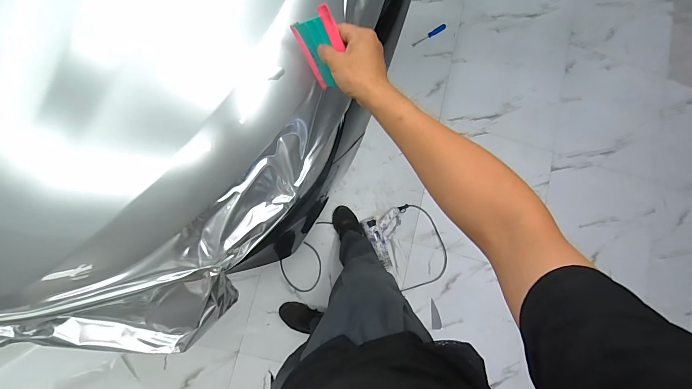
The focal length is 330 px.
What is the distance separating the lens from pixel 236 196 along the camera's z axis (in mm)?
549

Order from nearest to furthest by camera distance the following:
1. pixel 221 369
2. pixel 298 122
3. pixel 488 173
pixel 488 173
pixel 298 122
pixel 221 369

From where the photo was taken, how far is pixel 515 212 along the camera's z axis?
31.7cm

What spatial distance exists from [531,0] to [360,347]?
6.202ft

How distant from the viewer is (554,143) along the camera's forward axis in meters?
1.54

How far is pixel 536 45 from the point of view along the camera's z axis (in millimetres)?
1469

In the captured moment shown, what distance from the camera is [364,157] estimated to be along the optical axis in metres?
1.41

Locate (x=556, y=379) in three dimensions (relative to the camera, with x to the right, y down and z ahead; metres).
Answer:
(0.142, 0.125, 0.220)

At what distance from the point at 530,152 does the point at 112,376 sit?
1.99 metres

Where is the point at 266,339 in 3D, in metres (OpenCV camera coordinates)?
(-0.328, 0.595, 1.335)

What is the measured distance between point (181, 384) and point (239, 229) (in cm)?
110.2

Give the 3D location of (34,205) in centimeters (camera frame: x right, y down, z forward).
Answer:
(-146.0, 5.3, 152.6)

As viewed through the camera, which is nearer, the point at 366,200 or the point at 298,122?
the point at 298,122

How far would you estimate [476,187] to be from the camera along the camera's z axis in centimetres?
35.1

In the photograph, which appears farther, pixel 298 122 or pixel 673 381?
pixel 298 122

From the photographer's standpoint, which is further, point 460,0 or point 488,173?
point 460,0

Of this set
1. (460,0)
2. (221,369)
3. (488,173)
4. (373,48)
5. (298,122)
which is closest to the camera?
(488,173)

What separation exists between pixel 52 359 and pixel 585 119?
8.174 ft

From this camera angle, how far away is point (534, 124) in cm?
150.4

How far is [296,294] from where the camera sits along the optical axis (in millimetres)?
1363

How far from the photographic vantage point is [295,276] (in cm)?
137.6

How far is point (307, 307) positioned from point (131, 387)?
28.76 inches

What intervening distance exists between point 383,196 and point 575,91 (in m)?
1.06
